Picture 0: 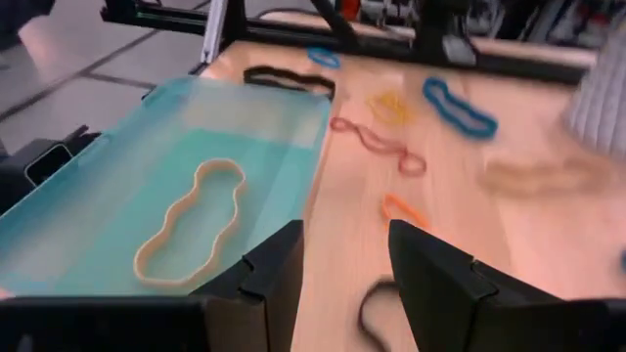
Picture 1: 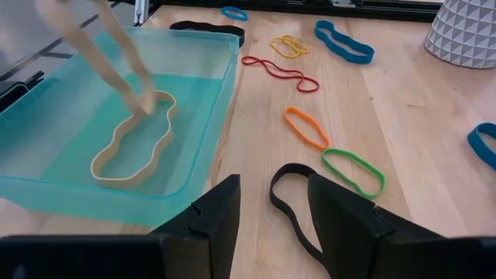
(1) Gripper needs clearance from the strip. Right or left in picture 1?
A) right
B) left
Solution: B)
